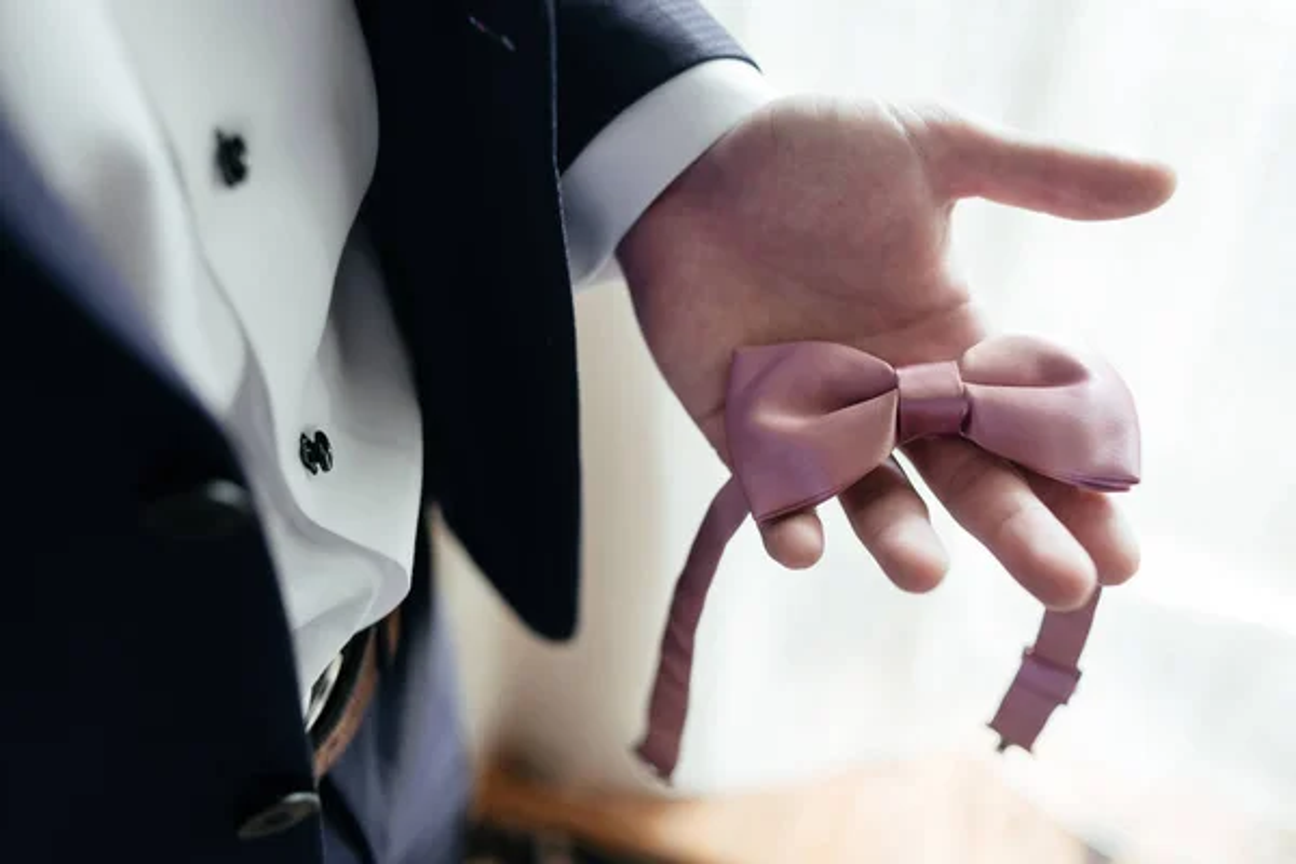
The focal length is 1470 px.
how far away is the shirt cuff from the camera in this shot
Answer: Approx. 407 millimeters
